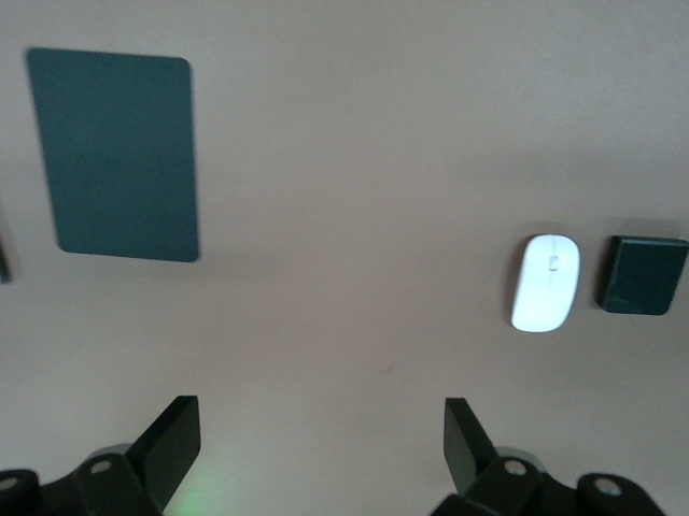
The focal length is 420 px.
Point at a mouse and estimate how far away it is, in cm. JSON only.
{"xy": [549, 273], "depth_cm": 43.2}
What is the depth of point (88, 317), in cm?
49.6
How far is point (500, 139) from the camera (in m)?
0.409
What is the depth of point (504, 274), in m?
0.456
